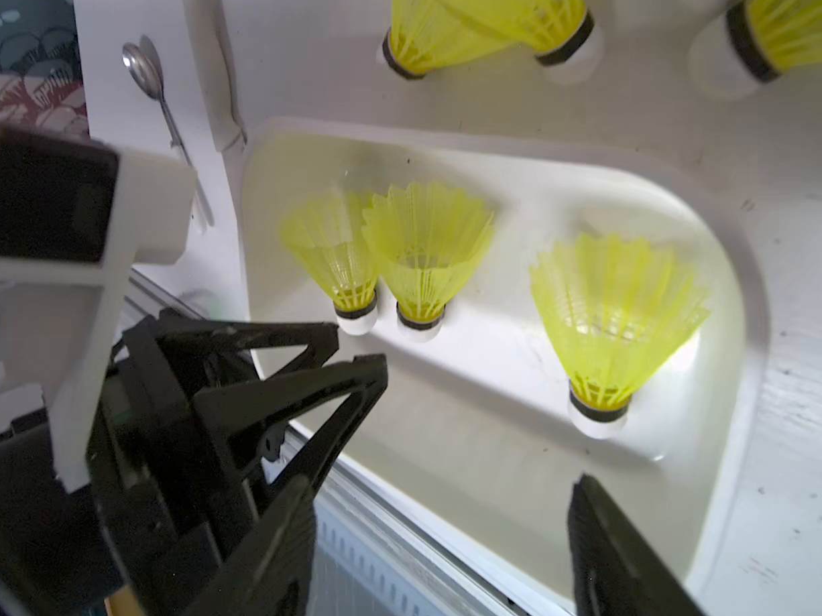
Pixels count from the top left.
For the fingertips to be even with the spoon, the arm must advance 0.351m.
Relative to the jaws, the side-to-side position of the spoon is 0.253m to the left.
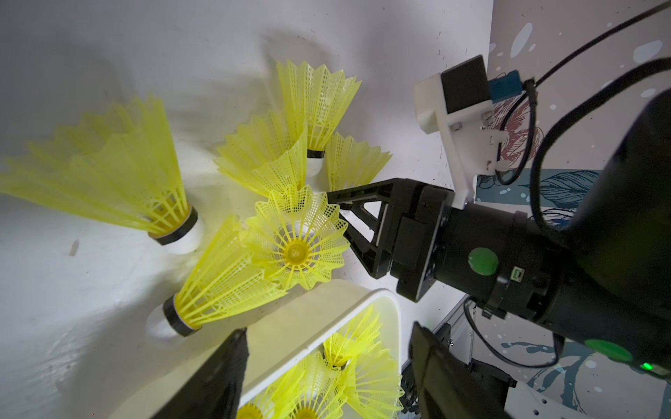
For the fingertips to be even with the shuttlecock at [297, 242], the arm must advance 0.097m.
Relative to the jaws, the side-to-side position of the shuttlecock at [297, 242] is 0.029m to the left.
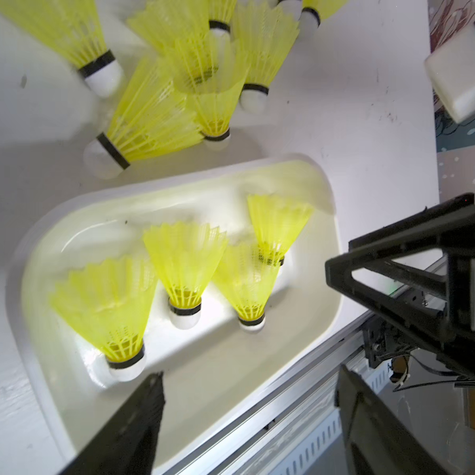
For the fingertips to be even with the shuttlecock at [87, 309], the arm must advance 0.065m.
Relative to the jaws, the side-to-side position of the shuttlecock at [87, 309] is 0.103m to the left.
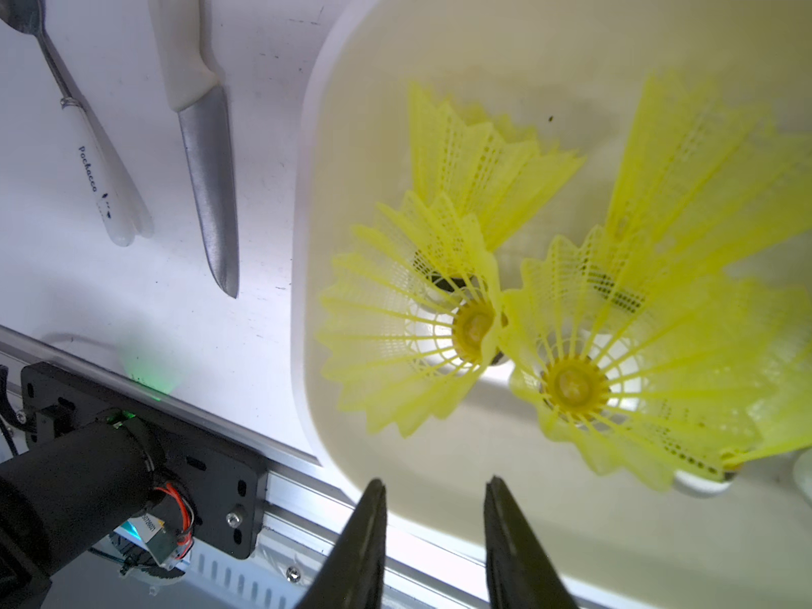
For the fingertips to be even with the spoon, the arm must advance 0.137m.
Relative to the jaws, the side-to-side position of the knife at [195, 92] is 0.117m to the left.
